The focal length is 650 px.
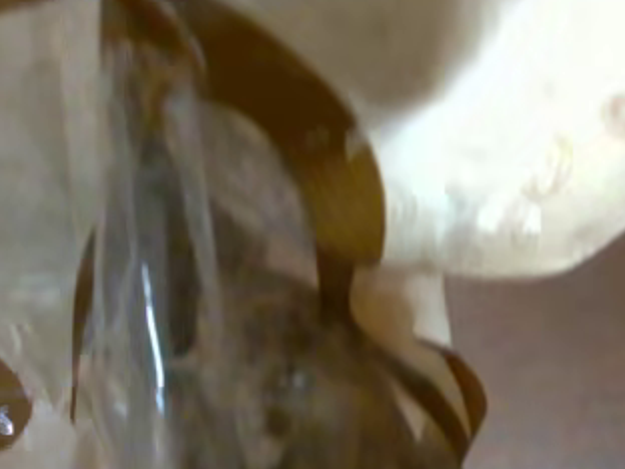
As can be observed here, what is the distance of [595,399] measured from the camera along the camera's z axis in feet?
0.888

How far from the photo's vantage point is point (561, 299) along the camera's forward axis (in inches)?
10.91

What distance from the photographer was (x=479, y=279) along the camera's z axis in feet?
0.916

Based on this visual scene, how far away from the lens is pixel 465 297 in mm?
279

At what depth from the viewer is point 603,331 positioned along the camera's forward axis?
275 mm
